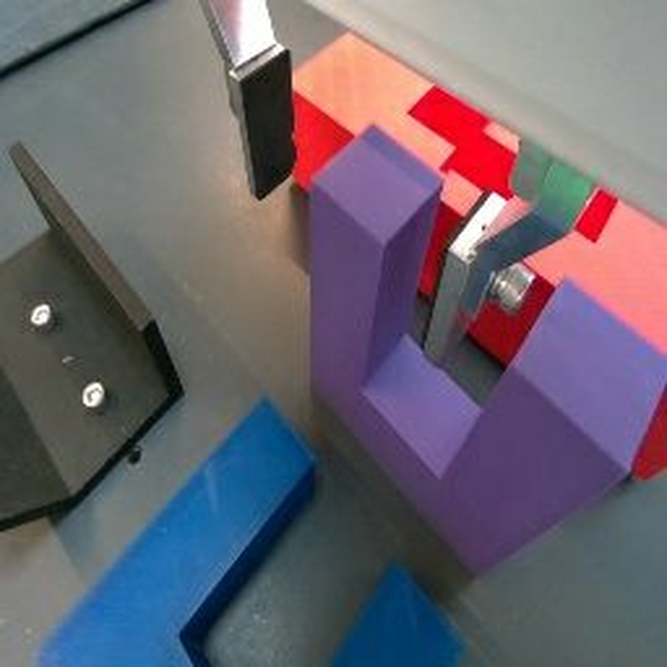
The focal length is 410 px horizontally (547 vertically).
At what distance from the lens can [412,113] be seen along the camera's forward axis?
22.4cm

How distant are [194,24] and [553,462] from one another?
1.233 ft

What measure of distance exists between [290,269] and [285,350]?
4.2 centimetres

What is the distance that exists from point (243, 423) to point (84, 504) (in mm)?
81

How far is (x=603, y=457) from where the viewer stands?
9.1 centimetres

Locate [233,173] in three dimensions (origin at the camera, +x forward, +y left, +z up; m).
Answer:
(0.271, 0.062, 0.080)

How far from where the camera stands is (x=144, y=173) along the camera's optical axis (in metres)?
0.269

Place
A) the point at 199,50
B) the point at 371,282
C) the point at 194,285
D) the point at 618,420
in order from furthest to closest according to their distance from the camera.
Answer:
the point at 199,50
the point at 194,285
the point at 371,282
the point at 618,420

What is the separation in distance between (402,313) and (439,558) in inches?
3.21

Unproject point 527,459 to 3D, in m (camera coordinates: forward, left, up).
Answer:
(0.111, -0.055, -0.026)

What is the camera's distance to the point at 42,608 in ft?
0.529

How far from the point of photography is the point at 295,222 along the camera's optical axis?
0.254m

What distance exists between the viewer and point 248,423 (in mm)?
165

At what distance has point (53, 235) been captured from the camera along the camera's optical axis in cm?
23.5

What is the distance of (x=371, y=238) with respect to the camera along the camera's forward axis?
11.7cm

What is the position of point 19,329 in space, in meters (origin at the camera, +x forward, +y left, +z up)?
(0.207, 0.158, 0.001)

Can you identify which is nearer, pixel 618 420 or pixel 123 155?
pixel 618 420

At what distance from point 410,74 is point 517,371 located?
6.99 inches

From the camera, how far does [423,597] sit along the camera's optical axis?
0.455 ft

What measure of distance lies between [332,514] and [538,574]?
0.294 feet

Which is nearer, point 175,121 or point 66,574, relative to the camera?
point 66,574

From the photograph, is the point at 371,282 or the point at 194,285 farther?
the point at 194,285

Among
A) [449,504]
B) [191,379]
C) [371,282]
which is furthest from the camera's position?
[191,379]
